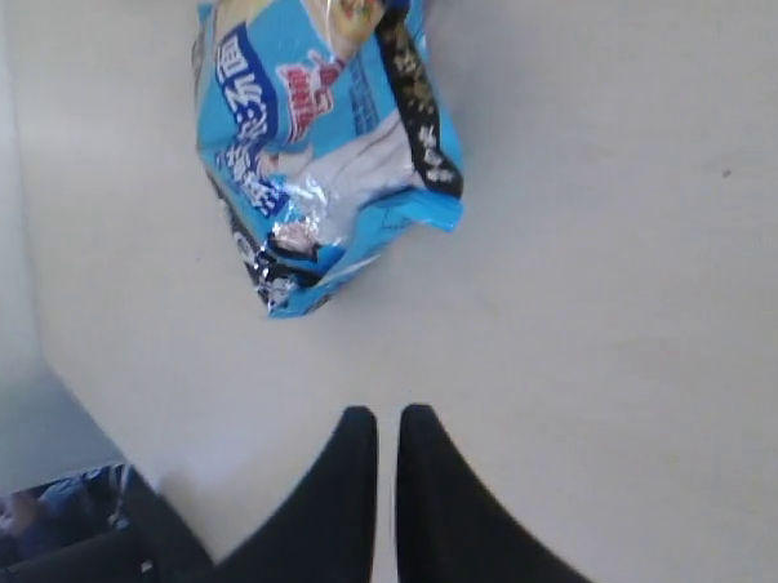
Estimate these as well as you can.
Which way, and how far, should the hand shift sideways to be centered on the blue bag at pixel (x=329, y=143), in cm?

left by 1.7 centimetres

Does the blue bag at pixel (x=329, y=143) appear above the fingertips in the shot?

yes

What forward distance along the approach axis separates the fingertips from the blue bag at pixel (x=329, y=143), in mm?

roughly 104 millimetres

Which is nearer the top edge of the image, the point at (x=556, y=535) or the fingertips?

the fingertips

